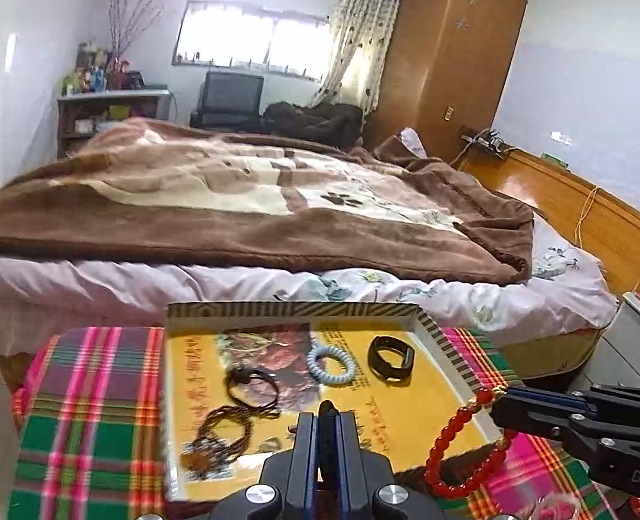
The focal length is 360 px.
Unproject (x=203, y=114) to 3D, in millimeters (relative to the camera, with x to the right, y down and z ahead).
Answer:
(-815, -1061, 2356)

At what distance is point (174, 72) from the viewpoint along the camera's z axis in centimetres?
226.0

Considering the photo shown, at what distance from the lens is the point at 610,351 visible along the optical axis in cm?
83.1

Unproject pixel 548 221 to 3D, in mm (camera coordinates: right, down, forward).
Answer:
(1102, -239, 1520)

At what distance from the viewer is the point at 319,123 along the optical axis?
7.740 feet

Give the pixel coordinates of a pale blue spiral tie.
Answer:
(329, 363)

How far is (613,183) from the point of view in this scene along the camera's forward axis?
125.3 centimetres

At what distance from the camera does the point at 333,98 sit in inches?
101.56

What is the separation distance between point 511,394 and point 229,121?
260.8cm

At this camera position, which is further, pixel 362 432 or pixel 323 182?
pixel 323 182

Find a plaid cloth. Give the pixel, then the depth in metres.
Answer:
(96, 417), 0.255 metres

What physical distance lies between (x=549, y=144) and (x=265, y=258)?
5.876 ft

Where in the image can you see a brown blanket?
(214,198)

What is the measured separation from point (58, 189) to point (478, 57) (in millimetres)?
2291

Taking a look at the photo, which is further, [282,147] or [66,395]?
[282,147]

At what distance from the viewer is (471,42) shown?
184.0cm

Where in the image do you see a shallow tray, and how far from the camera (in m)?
[291,308], 0.425 m

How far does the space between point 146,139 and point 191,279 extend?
108.1 centimetres

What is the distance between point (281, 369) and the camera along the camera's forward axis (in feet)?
1.18

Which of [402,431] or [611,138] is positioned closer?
[402,431]

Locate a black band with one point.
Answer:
(390, 358)

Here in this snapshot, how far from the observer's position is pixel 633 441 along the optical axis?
0.332 ft
